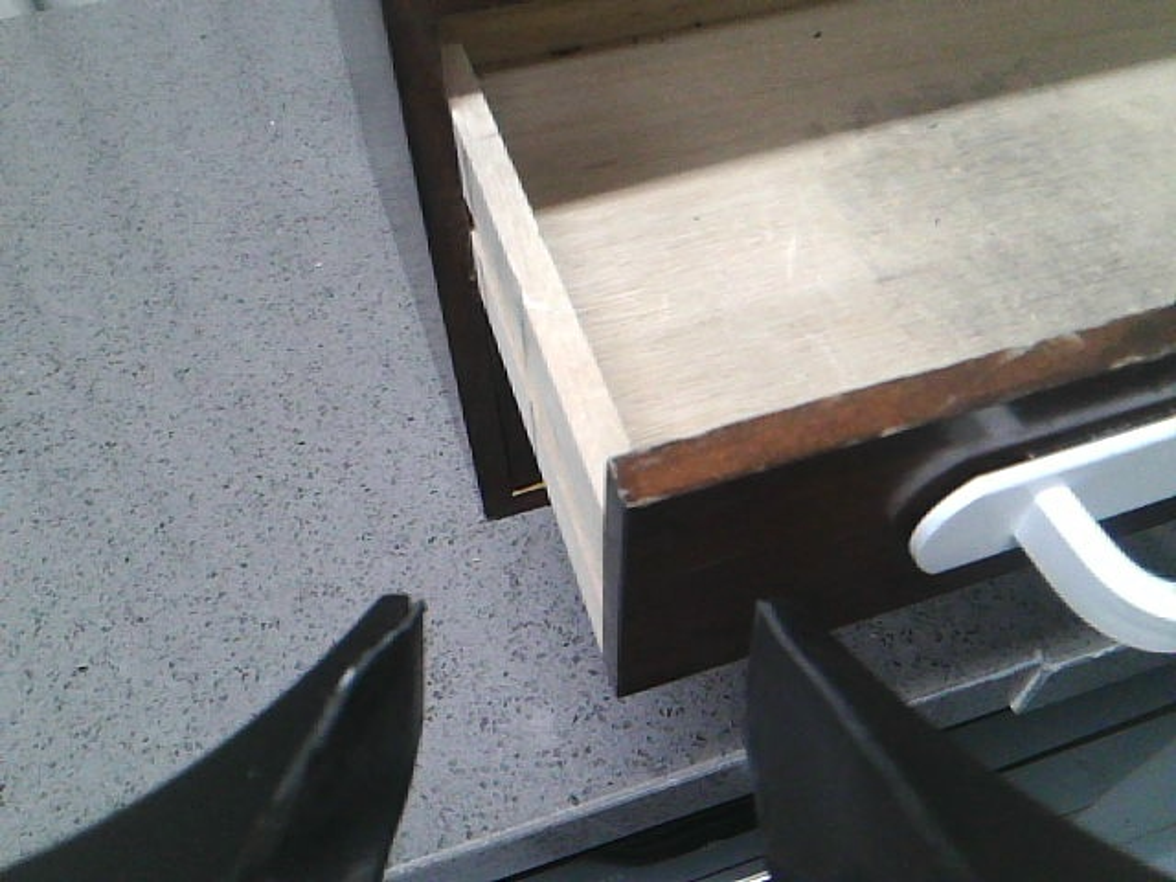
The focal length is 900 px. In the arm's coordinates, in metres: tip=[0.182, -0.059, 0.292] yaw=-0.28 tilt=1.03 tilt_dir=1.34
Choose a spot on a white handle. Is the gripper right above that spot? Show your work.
White handle: at (1048, 524)
Where the gripper would land: below the image
Error right in the image ≈ 0.079 m
Error up in the image ≈ 0.038 m
Image right, in the arm's axes = (cos(yaw), sin(yaw)) = (cos(-0.28), sin(-0.28)) = (0.961, -0.276)
Image up, in the arm's axes = (-sin(yaw), cos(yaw)) = (0.276, 0.961)
Move = error right × image right + error up × image up = 0.079 × (0.961, -0.276) + 0.038 × (0.276, 0.961) = (0.086, 0.015) m
Goal = tip + move = (0.182, -0.059) + (0.086, 0.015) = (0.268, -0.044) m
Length of the move = √(0.086² + 0.015²) = 0.087 m
Lined up (within 0.02 m)? 0.087 ≥ 0.02, so no
